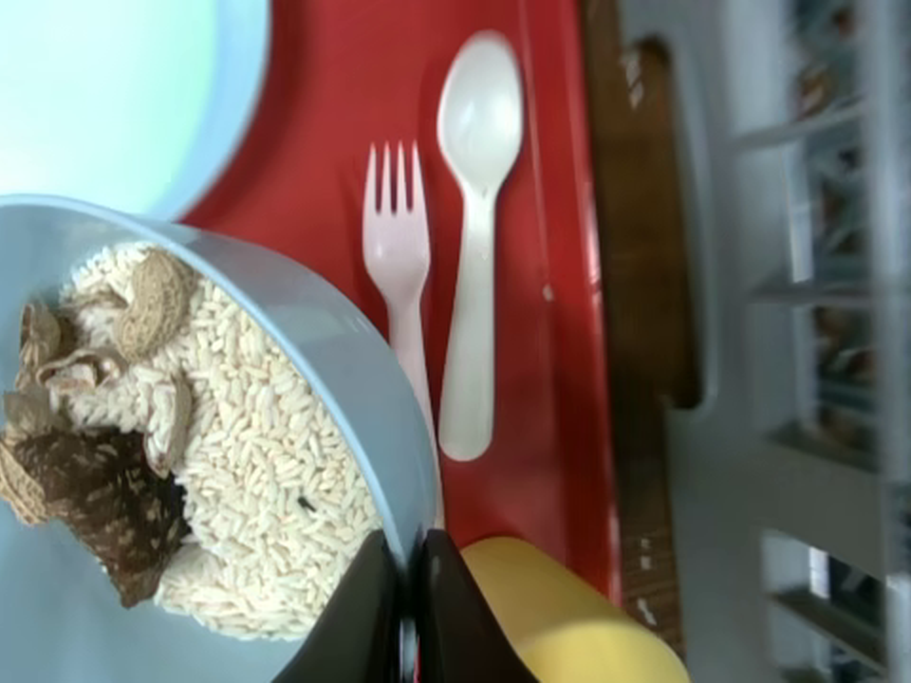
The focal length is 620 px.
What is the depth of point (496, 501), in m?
0.26
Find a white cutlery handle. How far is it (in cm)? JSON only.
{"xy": [465, 401], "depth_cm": 23.8}
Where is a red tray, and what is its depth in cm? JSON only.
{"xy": [365, 50], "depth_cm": 22.5}
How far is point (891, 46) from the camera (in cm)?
15.4
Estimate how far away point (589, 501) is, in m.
0.26
